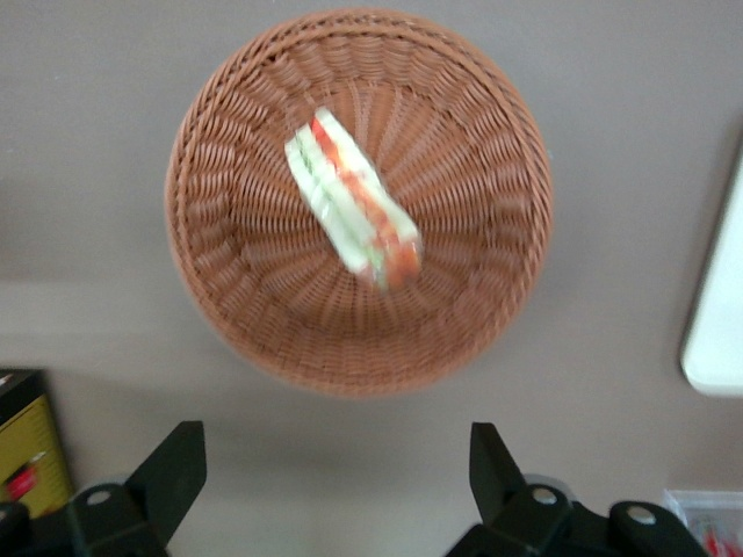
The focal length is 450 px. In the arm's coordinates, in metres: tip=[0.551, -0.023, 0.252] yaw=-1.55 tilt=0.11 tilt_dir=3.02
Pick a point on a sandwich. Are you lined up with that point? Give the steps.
Sandwich: at (354, 199)
Going straight down, the gripper lands at: (364, 264)
Gap right in the picture ≈ -0.002 m
Gap up in the picture ≈ 0.069 m
Picture right, in the arm's axes = (cos(yaw), sin(yaw)) = (cos(-1.55), sin(-1.55)) = (0.021, -1.000)
Picture up, in the arm's axes = (-sin(yaw), cos(yaw)) = (1.000, 0.021)
Move = gap right * picture right + gap up * picture up = -0.002 * (0.021, -1.000) + 0.069 * (1.000, 0.021) = (0.069, 0.003) m
Target = tip + move = (0.551, -0.023) + (0.069, 0.003) = (0.620, -0.020) m
Length of the move = sqrt(0.069^2 + 0.003^2) = 0.069 m
Lined up (within 0.02 m)? 0.069 >= 0.02, so no
